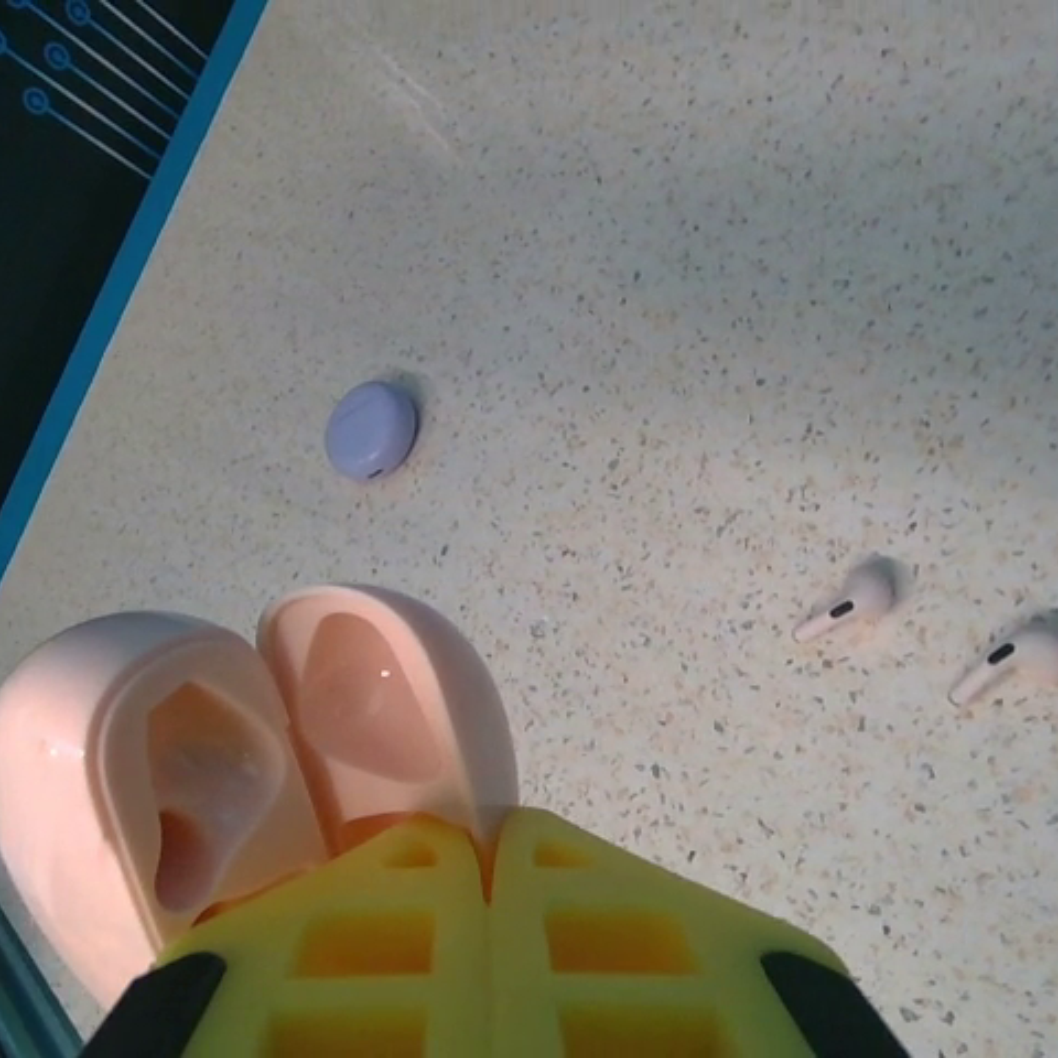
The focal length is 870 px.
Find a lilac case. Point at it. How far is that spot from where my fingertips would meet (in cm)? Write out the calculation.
Where the fingertips would meet: pixel (489, 858), depth ≈ 9.3 cm
Lilac case: pixel (371, 430), depth ≈ 40.2 cm
Ahead = object depth - fingertip depth = 40.2 - 9.3 = 30.9 cm
Right of the fingertips ≈ -5.1 cm
Down from the fingertips ≈ -8.4 cm
Total distance = √(ahead² + right² + down²) = √(30.9² + (-5.1)² + (-8.4)²) = 32.4 cm
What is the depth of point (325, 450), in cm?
45.1
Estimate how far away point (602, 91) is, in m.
0.407
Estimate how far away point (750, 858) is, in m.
0.267
